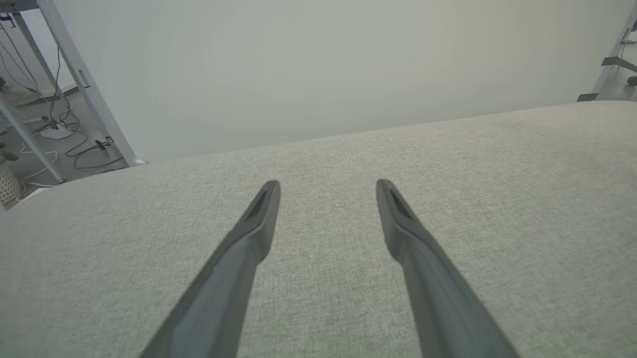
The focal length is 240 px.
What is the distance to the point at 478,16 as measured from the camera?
47.0cm

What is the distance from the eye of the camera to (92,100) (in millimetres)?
488

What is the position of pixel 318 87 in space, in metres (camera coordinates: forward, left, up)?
(0.519, -0.002, 0.179)

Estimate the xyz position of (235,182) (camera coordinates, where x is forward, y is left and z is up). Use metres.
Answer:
(0.259, 0.088, -0.013)

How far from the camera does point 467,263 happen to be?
0.520 feet

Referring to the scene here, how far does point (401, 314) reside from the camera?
0.450 ft

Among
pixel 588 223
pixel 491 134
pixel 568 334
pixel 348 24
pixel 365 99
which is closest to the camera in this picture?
pixel 568 334

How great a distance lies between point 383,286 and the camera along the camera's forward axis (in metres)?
0.15

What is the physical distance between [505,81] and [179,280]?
2.376 ft

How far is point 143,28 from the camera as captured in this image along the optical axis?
424 millimetres

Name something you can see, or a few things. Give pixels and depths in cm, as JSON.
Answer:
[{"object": "plain pale wall", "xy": [319, 65], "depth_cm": 49.3}]

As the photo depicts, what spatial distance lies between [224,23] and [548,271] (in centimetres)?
54.2

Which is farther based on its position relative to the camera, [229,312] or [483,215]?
[483,215]

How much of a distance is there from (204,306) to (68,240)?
0.843 feet

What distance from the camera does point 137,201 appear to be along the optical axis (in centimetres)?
24.8

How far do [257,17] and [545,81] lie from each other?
0.68 meters

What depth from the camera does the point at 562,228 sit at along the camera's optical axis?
0.17m

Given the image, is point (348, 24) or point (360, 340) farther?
point (348, 24)
